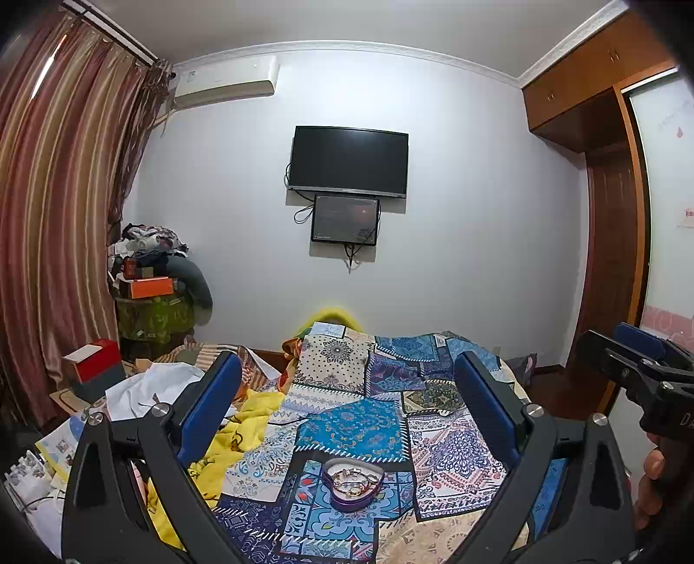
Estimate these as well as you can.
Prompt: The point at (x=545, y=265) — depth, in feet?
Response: 5.6

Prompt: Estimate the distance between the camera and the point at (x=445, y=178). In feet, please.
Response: 5.3

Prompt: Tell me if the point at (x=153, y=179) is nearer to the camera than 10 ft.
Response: yes

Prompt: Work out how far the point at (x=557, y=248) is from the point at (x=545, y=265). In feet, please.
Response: 0.6

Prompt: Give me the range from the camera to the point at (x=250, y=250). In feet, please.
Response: 5.5

